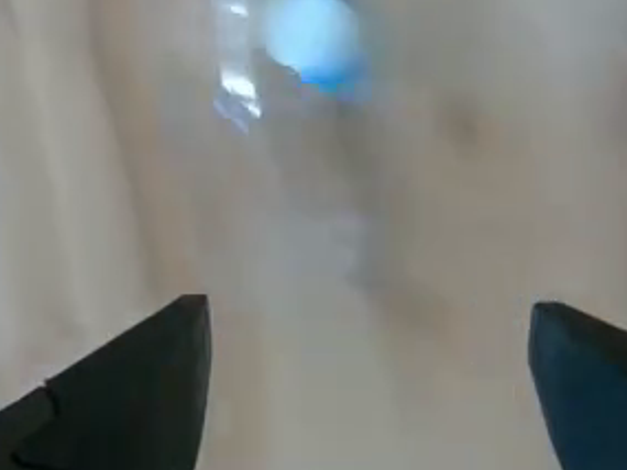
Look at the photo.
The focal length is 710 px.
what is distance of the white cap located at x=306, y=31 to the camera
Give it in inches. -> 12.7 in.
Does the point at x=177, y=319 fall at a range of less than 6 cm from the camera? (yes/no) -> no
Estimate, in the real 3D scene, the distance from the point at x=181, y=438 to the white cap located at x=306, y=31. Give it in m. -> My estimate is 0.261 m.
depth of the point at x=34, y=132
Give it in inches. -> Approximately 13.9 in.
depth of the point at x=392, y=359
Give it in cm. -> Around 35.0 cm.
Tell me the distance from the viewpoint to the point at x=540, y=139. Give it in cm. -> Around 31.7 cm.
